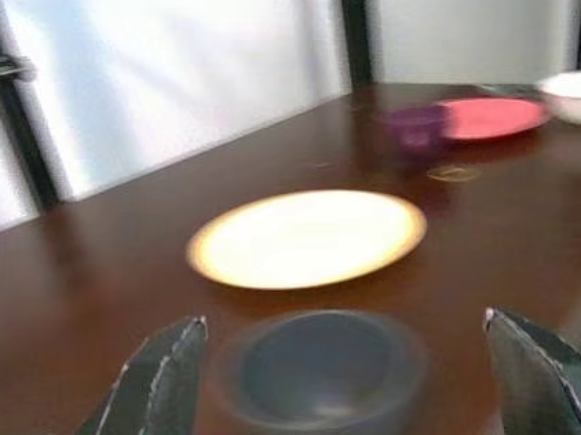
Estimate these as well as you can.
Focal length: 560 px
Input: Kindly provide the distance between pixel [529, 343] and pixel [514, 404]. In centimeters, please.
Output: I get 1.3 centimeters.
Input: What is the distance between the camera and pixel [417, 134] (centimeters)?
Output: About 67.3 centimeters from the camera.
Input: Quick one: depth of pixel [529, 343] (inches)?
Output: Approximately 3.6 inches.
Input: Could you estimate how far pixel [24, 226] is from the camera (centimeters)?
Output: I'd say 71.7 centimeters.
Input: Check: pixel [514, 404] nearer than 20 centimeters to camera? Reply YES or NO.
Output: YES
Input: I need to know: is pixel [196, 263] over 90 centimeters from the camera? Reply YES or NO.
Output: NO
